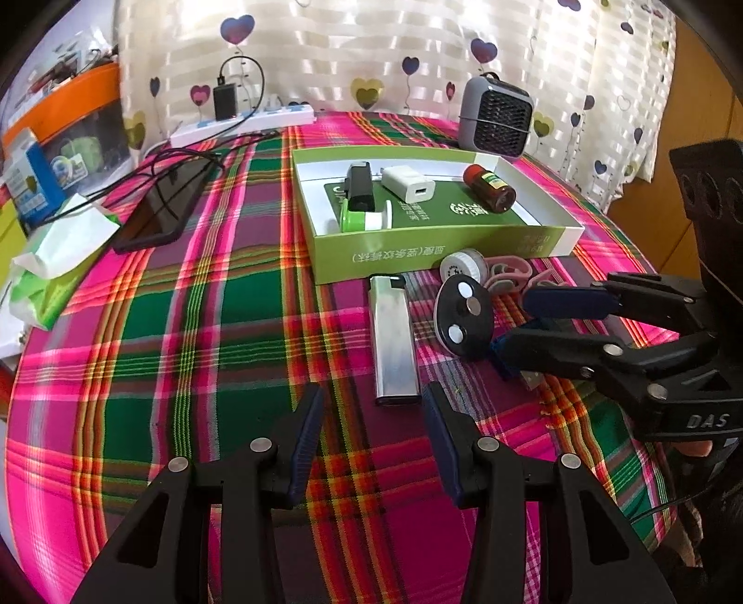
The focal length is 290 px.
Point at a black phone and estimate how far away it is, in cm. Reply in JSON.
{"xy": [158, 219], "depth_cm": 19.2}
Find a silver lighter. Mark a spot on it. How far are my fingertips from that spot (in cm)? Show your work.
Where the fingertips would meet: at (370, 390), depth ≈ 13.1 cm
Silver lighter: at (395, 365), depth ≈ 13.1 cm
Ahead = object depth - fingertip depth = 13.1 - 13.1 = 0.0 cm
Right of the fingertips ≈ 1.2 cm
Down from the fingertips ≈ -1.2 cm
Distance = √(ahead² + right² + down²) = √(0.0² + 1.2² + (-1.2)²) = 1.7 cm
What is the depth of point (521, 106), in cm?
28.8
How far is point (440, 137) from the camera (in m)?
0.384
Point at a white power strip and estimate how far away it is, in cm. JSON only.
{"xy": [297, 114], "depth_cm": 37.7}
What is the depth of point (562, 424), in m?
0.124
